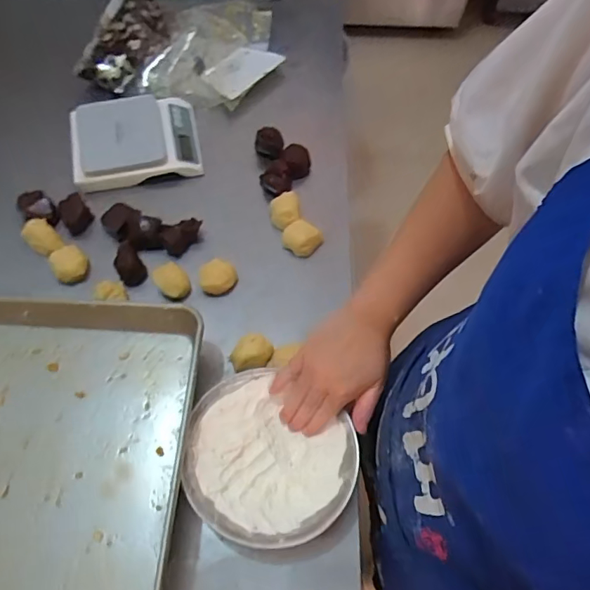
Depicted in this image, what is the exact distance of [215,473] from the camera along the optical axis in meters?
0.511

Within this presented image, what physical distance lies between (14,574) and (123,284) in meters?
0.370

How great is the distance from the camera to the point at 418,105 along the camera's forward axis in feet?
6.182

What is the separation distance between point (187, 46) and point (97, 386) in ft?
1.947

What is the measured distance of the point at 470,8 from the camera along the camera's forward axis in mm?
2045

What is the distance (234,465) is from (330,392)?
0.135 m

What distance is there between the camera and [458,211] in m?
0.468

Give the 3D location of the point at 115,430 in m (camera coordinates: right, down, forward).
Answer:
(-0.209, 0.158, 0.543)

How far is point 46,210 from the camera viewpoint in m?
0.728

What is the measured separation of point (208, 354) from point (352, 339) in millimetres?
210

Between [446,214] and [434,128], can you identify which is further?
[434,128]

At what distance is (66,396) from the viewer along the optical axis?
56.3 cm

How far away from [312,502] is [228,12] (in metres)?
0.824

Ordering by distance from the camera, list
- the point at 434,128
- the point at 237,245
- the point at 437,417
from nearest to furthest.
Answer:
1. the point at 437,417
2. the point at 237,245
3. the point at 434,128

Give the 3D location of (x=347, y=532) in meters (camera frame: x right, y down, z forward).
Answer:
(0.057, 0.261, 0.508)

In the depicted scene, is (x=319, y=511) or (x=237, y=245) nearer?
(x=319, y=511)

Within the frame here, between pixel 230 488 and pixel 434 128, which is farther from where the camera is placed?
pixel 434 128

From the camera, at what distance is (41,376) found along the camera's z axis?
57.7 centimetres

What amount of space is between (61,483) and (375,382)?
0.366 metres

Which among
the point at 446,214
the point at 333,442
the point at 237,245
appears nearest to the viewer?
the point at 446,214

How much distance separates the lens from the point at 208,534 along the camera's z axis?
0.510 meters

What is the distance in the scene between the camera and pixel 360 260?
173.7cm

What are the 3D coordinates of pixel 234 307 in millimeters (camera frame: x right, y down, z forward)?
(-83, 20, 660)
